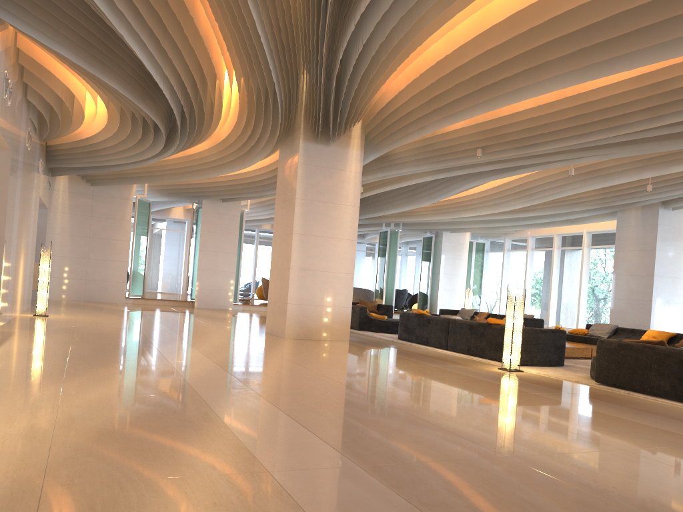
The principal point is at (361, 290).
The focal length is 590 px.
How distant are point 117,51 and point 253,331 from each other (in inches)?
218

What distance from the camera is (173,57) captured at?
24.7ft

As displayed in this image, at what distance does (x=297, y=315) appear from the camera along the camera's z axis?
34.6ft

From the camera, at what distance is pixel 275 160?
14269 mm

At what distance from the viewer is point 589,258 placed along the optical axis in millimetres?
19702

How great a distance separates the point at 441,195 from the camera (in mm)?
15513

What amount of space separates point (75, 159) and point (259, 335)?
7619mm

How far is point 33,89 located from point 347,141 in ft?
17.5

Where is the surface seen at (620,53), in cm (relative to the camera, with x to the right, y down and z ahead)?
(267, -244, 611)

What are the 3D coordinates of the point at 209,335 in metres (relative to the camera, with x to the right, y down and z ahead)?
(-2.58, 0.77, 9.98)

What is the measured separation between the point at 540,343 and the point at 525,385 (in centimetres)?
223

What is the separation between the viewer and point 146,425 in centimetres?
370

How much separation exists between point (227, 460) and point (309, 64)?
6309 millimetres

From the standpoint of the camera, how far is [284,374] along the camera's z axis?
6.28m

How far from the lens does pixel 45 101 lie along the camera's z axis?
10.7 m

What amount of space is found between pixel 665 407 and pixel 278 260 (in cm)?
714

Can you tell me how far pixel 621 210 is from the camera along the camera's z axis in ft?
50.4

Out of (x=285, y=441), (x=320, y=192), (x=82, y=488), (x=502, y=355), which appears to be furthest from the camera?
(x=320, y=192)

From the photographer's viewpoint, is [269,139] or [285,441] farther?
[269,139]

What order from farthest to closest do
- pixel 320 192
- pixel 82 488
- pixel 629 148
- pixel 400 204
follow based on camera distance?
pixel 400 204
pixel 320 192
pixel 629 148
pixel 82 488

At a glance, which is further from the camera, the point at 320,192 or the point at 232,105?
the point at 232,105

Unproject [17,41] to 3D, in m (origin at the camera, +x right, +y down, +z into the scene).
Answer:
(-4.71, -3.39, 8.07)

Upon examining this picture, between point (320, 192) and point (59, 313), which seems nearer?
point (320, 192)
